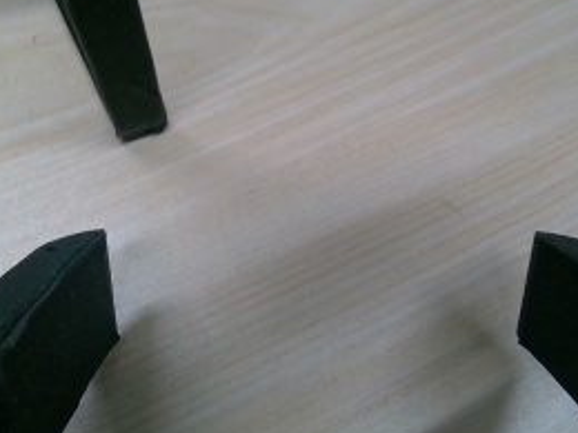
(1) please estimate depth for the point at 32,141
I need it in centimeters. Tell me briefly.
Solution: The point at 32,141 sits 15.9 cm from the camera.
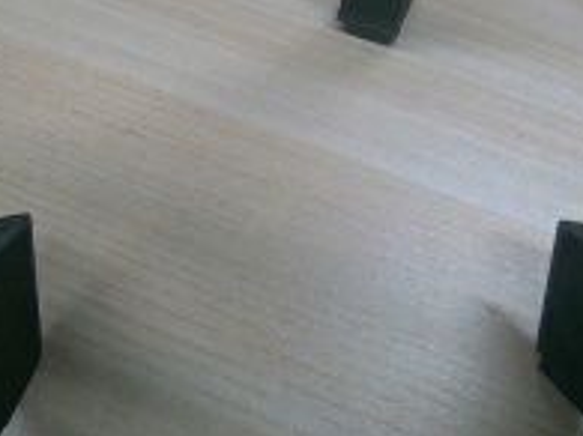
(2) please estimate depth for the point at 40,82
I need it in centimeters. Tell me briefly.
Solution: The point at 40,82 sits 15.7 cm from the camera.
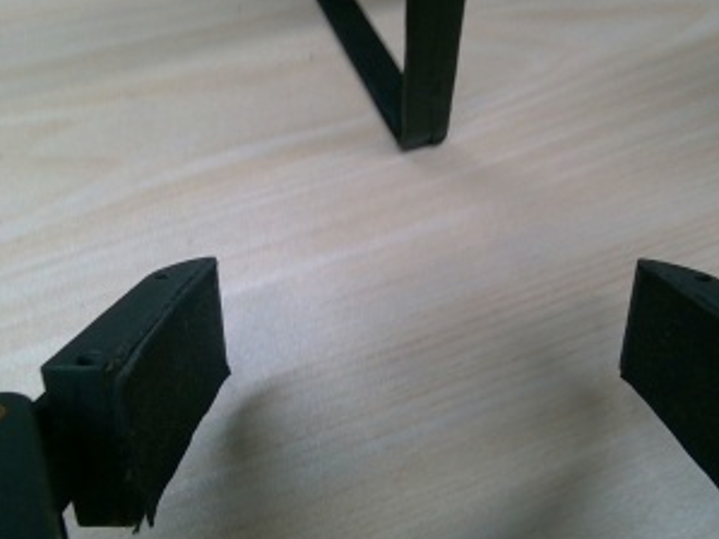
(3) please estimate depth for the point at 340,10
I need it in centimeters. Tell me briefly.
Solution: The point at 340,10 sits 22.4 cm from the camera.
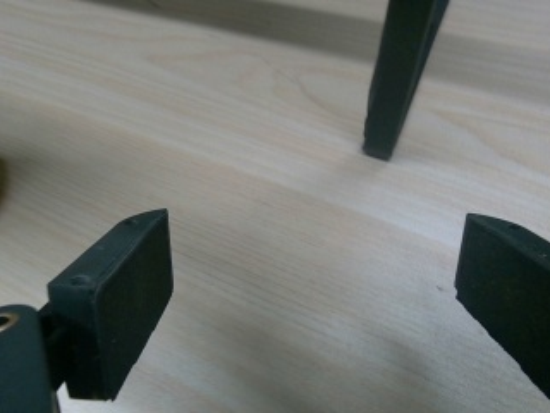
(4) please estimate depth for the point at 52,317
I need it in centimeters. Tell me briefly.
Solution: The point at 52,317 sits 6.6 cm from the camera.
